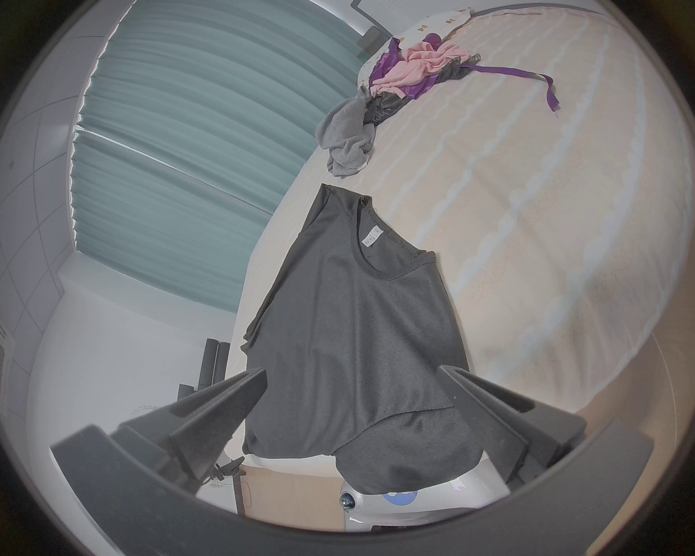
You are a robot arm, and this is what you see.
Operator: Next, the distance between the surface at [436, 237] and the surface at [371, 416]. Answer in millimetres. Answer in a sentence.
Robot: Between the surface at [436, 237] and the surface at [371, 416], the distance is 196 millimeters.
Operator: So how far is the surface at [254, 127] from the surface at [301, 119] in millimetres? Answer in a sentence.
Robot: In the real scene, the surface at [254, 127] and the surface at [301, 119] are separated by 373 millimeters, point to point.
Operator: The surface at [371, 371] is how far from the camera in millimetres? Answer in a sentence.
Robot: Relative to the camera, the surface at [371, 371] sits at a depth of 183 millimeters.
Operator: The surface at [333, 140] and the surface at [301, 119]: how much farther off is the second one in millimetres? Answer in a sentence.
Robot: From the viewpoint, the surface at [301, 119] is farther than the surface at [333, 140] by approximately 791 millimeters.
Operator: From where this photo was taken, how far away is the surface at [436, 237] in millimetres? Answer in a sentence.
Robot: In camera coordinates, the surface at [436, 237] has a depth of 187 millimeters.
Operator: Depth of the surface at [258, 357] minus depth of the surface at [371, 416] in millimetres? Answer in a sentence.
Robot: The surface at [258, 357] is farther from the camera than the surface at [371, 416] by 312 millimeters.
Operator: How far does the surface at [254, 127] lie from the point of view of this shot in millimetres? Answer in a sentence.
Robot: The surface at [254, 127] lies at roughly 1114 millimeters from the camera.
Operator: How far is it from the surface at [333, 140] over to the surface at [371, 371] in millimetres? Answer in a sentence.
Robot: Going straight from the surface at [333, 140] to the surface at [371, 371] covers 466 millimeters.
